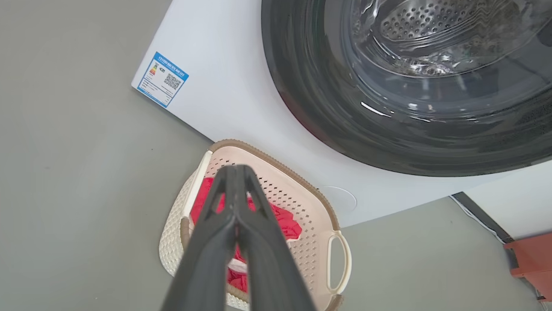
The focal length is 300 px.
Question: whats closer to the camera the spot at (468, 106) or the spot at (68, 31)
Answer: spot at (468, 106)

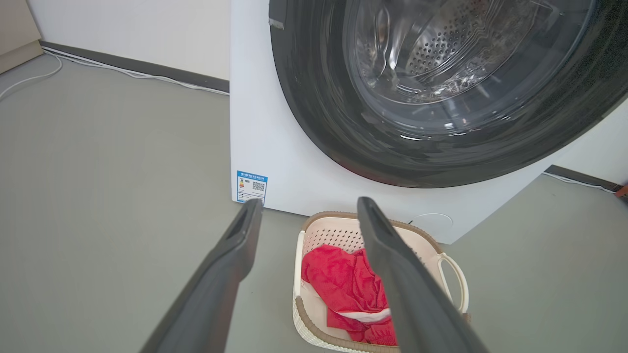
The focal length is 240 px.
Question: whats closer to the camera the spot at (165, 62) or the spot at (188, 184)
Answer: spot at (188, 184)

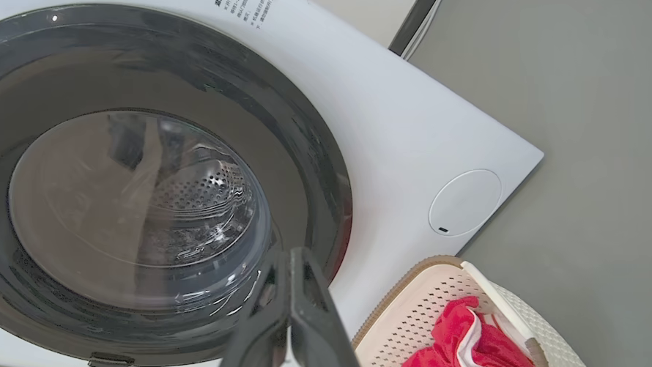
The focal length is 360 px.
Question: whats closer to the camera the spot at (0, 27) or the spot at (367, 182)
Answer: spot at (0, 27)

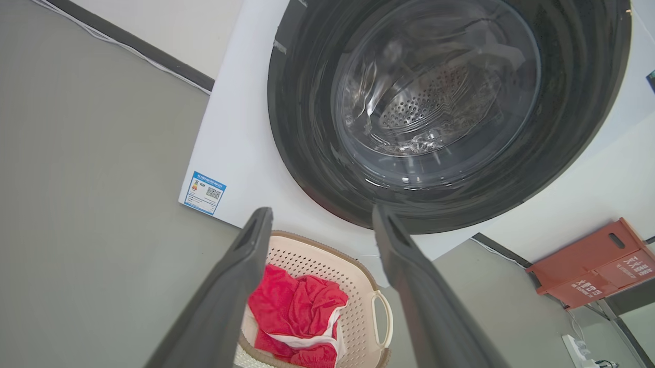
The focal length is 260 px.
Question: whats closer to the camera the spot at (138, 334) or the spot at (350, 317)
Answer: spot at (138, 334)

